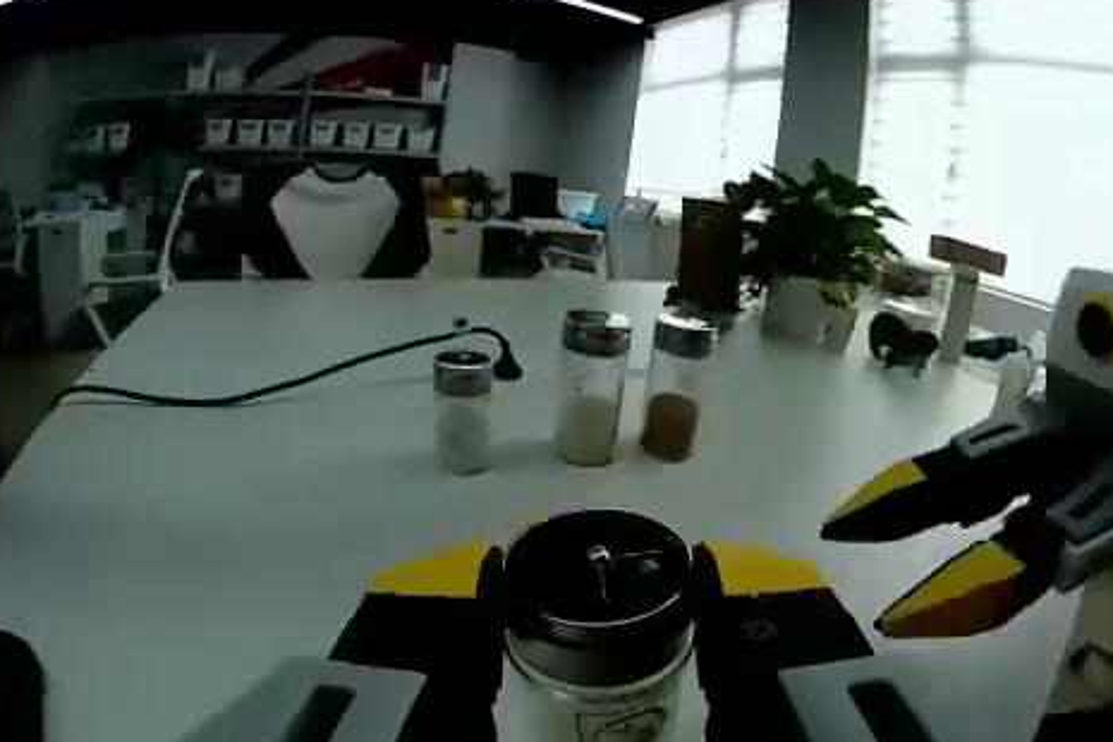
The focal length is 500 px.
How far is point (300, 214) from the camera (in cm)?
98.0
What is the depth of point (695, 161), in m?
3.64
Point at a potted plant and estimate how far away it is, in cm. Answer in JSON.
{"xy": [812, 235], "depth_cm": 90.9}
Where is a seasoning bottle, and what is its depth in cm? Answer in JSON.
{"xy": [594, 336], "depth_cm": 38.3}
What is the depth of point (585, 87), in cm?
495.0
